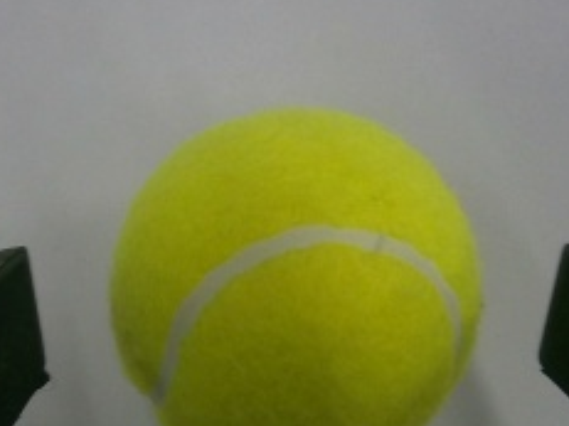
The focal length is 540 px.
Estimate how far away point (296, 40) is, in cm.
14.1
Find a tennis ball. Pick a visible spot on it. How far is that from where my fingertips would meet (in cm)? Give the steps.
Where the fingertips would meet: at (295, 309), depth ≈ 11.2 cm
Tennis ball: at (296, 289), depth ≈ 7.1 cm
Ahead = object depth - fingertip depth = 7.1 - 11.2 = -4.1 cm
Right of the fingertips ≈ -0.3 cm
Down from the fingertips ≈ -0.5 cm
Straight-line distance = sqrt(ahead^2 + right^2 + down^2) = sqrt((-4.1)^2 + (-0.3)^2 + (-0.5)^2) = 4.1 cm
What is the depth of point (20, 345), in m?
0.088
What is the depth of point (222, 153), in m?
0.081
